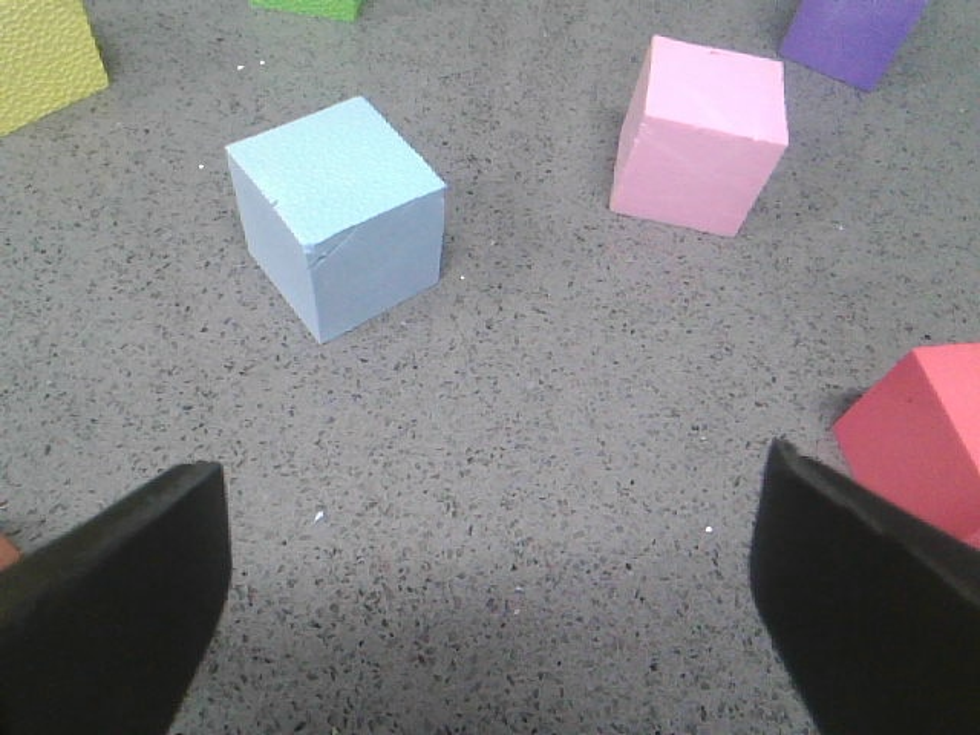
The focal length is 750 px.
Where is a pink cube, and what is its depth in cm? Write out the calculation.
Location: (703, 137)
Edges: (685, 227), (723, 50)
Span in the image = √((723 - 685)² + (227 - 50)²) = 181 px
True span ≈ 8.2 cm
Distance = focal length × true span / span in the image = 750 × 8.2 / 181 = 34.0 cm
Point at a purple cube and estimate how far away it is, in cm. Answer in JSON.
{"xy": [850, 34], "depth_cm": 43.1}
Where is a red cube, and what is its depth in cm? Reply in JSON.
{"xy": [919, 437], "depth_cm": 26.3}
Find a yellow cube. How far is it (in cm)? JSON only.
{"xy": [45, 63], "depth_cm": 34.5}
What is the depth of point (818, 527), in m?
0.085
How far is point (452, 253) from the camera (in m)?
0.343
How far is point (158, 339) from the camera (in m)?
0.299
